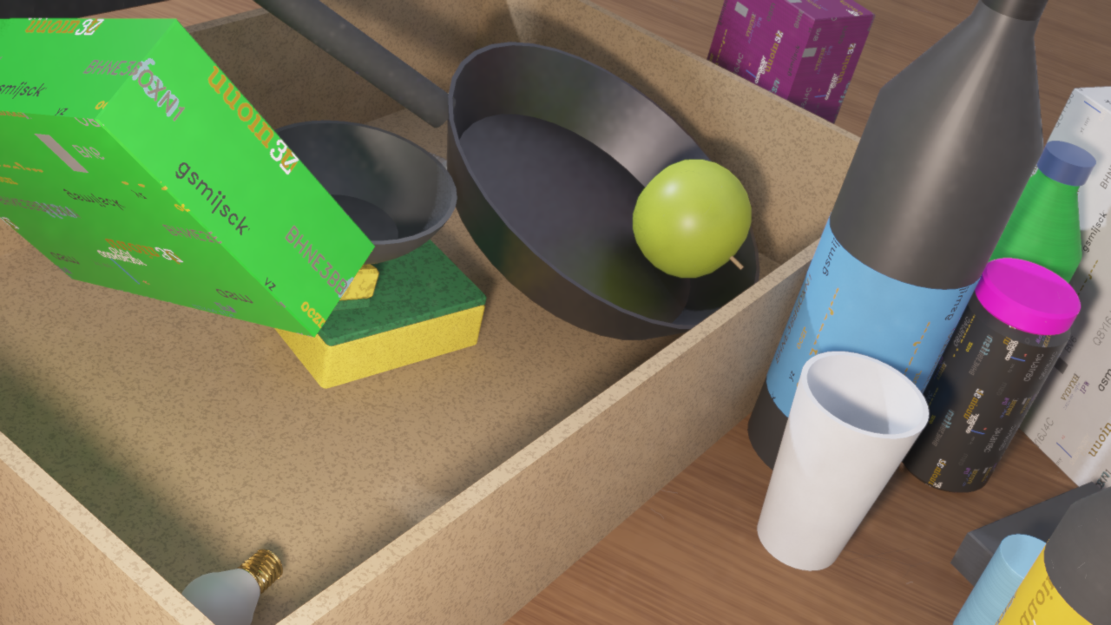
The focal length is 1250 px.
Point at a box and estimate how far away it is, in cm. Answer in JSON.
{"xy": [163, 175], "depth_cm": 49.6}
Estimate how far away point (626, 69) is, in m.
0.963
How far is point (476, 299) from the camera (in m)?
0.763
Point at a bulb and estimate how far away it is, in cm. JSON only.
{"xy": [234, 589], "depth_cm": 56.1}
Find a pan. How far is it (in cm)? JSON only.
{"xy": [549, 174], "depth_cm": 83.9}
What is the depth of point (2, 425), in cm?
65.4
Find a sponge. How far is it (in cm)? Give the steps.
Pixel: (396, 320)
Edge pixels: (297, 355), (473, 283)
Apparent size = sqrt((473 - 297)**2 + (355 - 283)**2) = 190 px
Actual size ~ 11.7 cm
Distance from the camera = focal length * actual size / apparent size = 1250 * 11.7 / 190 = 77.0 cm
